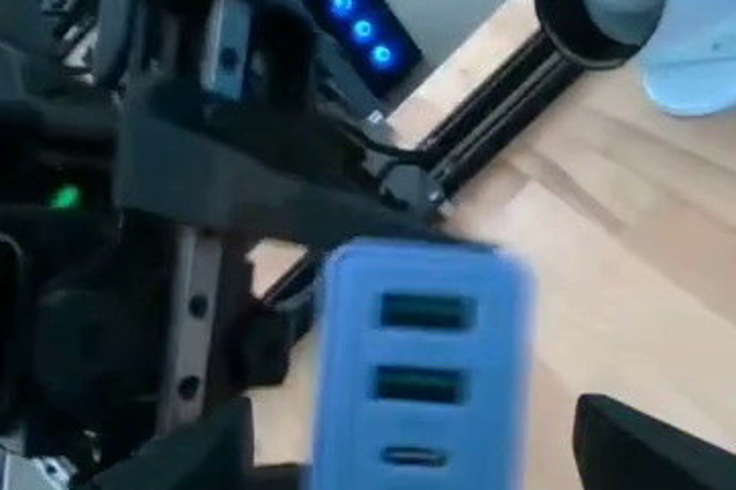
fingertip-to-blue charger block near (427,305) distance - 2.8 centimetres
